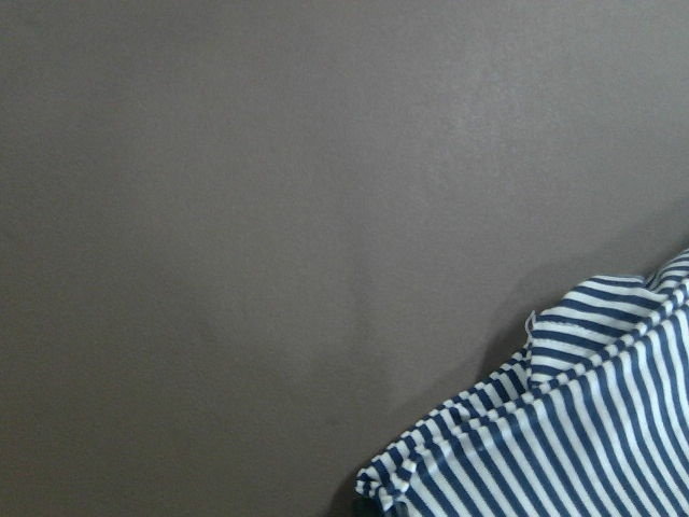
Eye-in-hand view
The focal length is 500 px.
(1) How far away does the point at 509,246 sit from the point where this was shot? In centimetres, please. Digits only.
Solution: 19
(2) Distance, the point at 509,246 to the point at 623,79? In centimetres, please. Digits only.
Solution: 9
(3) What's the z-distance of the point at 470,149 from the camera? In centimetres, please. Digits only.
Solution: 19
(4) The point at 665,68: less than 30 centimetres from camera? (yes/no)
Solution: yes
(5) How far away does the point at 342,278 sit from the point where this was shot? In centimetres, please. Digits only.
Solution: 17
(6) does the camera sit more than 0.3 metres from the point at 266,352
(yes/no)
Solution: no
